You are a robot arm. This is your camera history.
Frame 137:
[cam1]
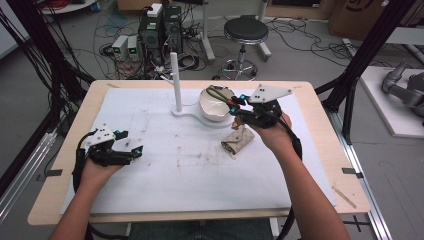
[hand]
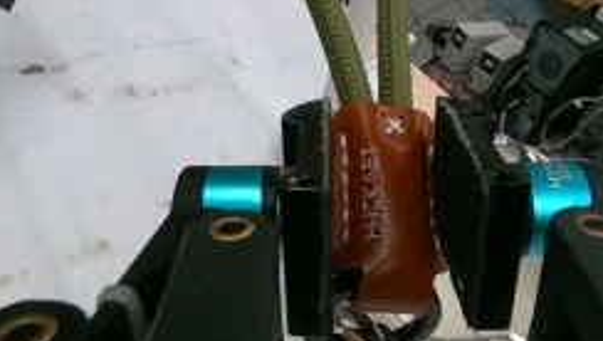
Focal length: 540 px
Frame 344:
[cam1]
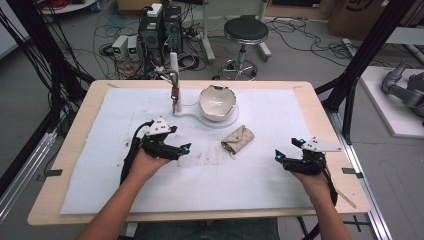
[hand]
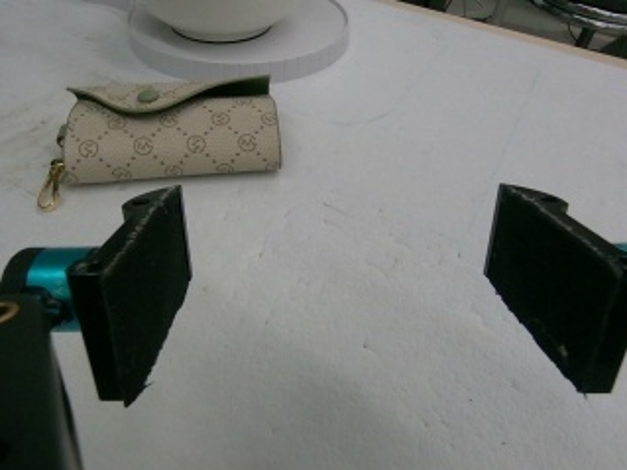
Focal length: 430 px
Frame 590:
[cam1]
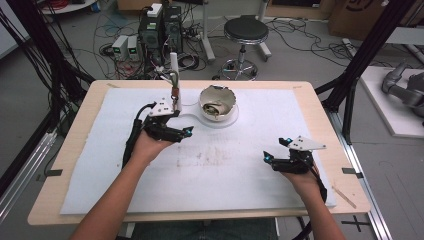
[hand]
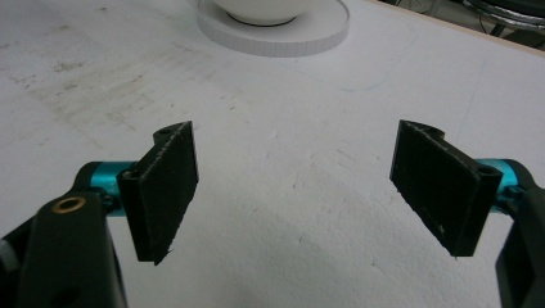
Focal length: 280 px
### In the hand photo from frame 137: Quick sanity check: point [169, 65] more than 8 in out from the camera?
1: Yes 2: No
1

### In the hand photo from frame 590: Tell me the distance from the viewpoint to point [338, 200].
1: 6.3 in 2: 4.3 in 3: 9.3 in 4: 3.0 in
1

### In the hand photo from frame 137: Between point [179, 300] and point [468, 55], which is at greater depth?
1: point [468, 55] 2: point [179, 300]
1

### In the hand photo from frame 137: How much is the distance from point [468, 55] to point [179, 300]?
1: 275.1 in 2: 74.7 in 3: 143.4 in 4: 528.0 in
2

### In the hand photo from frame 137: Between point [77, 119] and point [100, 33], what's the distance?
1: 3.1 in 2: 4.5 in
2

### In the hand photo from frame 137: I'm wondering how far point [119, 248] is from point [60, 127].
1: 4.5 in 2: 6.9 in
1

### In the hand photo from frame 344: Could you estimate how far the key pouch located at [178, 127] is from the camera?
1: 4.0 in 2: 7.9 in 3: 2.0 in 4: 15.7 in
2

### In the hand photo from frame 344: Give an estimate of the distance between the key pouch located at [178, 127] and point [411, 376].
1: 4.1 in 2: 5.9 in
2

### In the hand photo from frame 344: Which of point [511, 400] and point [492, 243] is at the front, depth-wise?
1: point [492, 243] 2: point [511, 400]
1

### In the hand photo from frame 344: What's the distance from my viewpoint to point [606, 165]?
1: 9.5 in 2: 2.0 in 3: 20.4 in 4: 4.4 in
1

